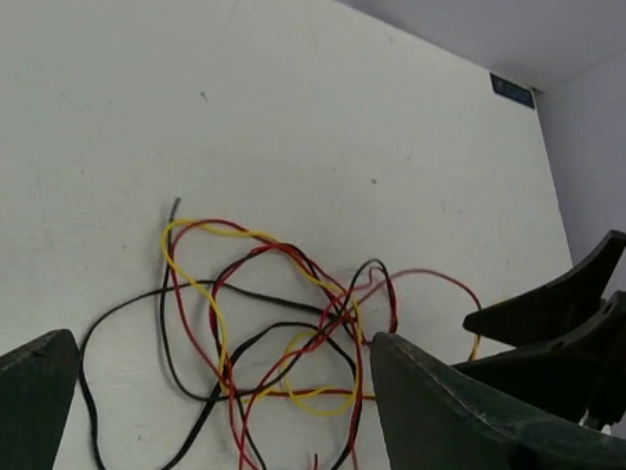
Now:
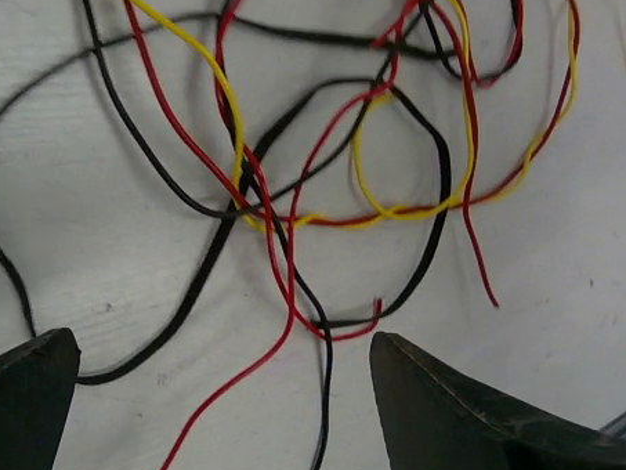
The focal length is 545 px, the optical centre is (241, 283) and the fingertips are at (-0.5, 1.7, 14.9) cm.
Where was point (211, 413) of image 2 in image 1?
out of view
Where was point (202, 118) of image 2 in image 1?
[201, 333]
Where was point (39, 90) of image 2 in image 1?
[122, 310]
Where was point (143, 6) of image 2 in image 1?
[179, 271]
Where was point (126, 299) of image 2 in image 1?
[149, 435]
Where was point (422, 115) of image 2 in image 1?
[338, 347]
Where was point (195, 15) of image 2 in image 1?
[203, 281]
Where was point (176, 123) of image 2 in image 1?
[188, 330]
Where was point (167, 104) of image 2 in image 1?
[185, 319]
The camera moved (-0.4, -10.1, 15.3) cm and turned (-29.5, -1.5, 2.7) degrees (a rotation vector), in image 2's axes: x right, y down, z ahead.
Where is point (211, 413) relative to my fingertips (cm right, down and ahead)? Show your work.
Same point in image 1: out of view, so can't triangulate
Depth by eye ≈ 27.3 cm
Right of the camera = (x - centre x) · depth / focal length = (211 - 241) · 27.3 / 545 = -1.5 cm
Down from the camera = (y - centre y) · depth / focal length = (413 - 283) · 27.3 / 545 = 6.5 cm
Offset = (right, down, depth) - fingertips = (-1.5, 6.5, 27.3) - (-0.5, 1.7, 14.9) = (-1.0, 4.8, 12.4) cm
Would the fingertips close on that exact spot? no
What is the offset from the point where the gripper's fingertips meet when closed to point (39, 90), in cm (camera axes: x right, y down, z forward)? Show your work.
Same point in image 1: (122, 310)
Lens distortion: small
Corrected for the turn = (122, 310) rotated by (29.5, 1.5, -2.7) degrees = (119, 16)
Disparity in x = 119 - 39 = 80 px
Pixels from centre = 119 - 241 = -122 px
Depth = (focal length · move right - pixels from centre · move ahead) / disparity = (545 · (-0.4) - (-122) · 15.3) / 80 = (-218 - (-1866.6)) / 80 = 1648.6 / 80 = 20.6 cm
Right of the camera = (x - centre x) · depth / focal length = (39 - 241) · 20.6 / 545 = -7.6 cm
Down from the camera = (y - centre y) · depth / focal length = (90 - 283) · 20.6 / 545 = -7.3 cm
Offset = (right, down, depth) - fingertips = (-7.6, -7.3, 20.6) - (-0.5, 1.7, 14.9) = (-7.1, -9.0, 5.7) cm
Would the fingertips close on that exact spot? no
